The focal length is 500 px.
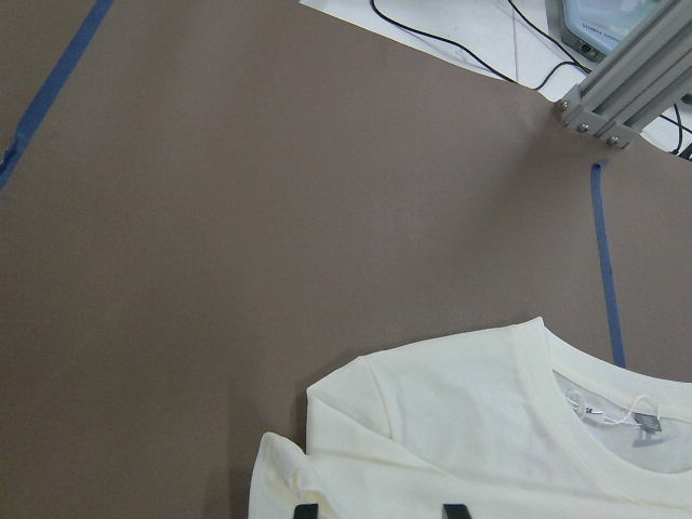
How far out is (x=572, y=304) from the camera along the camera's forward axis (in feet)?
1.171

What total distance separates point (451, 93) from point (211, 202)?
0.228 metres

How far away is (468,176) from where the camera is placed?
0.379 meters

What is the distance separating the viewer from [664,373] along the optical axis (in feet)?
1.172

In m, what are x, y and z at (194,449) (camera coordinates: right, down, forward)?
(-0.072, 0.088, 0.237)

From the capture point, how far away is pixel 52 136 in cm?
28.2

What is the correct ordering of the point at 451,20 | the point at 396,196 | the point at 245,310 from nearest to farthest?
1. the point at 245,310
2. the point at 396,196
3. the point at 451,20

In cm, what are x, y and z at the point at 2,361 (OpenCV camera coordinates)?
(-15.6, 4.5, 22.7)

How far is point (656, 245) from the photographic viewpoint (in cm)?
41.6

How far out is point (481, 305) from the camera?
33.0cm

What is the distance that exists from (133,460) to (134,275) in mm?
92

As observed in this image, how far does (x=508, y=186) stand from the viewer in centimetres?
38.8

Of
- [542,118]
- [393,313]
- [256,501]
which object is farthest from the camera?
[542,118]

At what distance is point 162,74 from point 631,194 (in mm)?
388

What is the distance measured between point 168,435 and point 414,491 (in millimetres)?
128

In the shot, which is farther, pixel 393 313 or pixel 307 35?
pixel 307 35

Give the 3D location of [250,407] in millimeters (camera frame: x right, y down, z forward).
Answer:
(-49, 73, 254)

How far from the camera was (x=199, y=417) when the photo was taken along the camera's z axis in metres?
0.244

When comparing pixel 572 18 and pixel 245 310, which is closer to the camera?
pixel 245 310

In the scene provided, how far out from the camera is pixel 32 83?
293mm

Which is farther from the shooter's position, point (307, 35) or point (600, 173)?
point (600, 173)

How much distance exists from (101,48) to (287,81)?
121 millimetres
